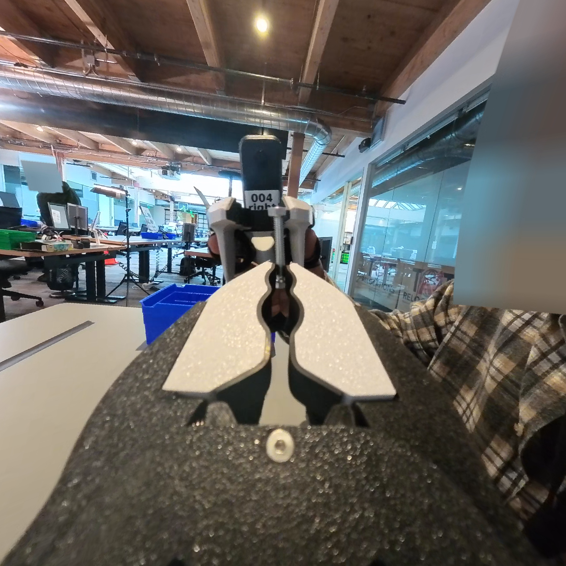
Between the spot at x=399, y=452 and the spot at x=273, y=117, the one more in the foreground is the spot at x=399, y=452.
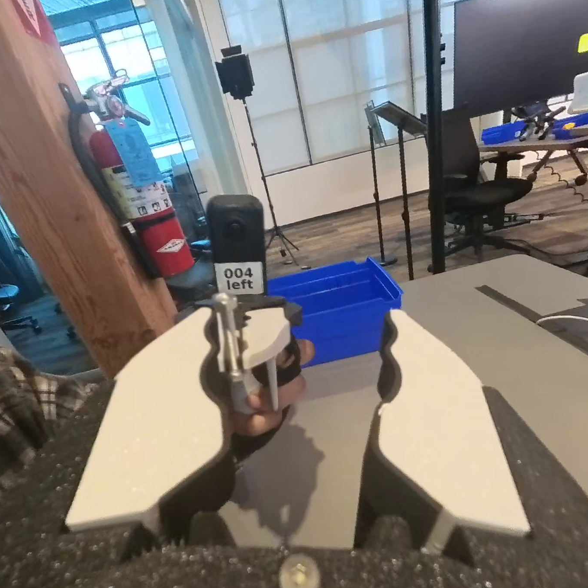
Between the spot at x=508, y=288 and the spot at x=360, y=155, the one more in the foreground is the spot at x=508, y=288.
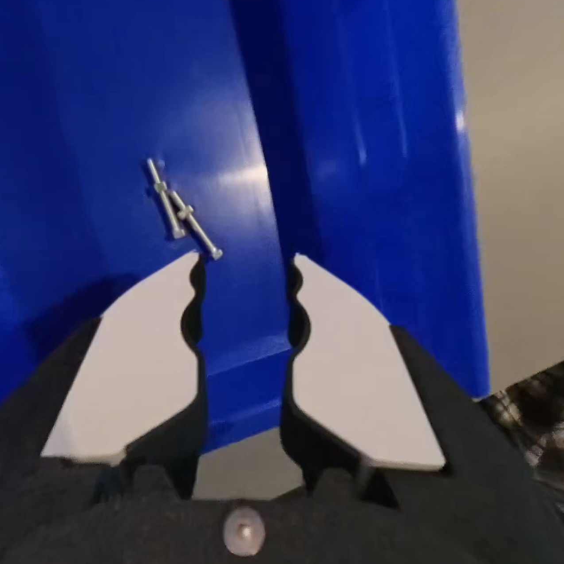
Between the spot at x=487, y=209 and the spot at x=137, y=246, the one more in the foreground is the spot at x=137, y=246.
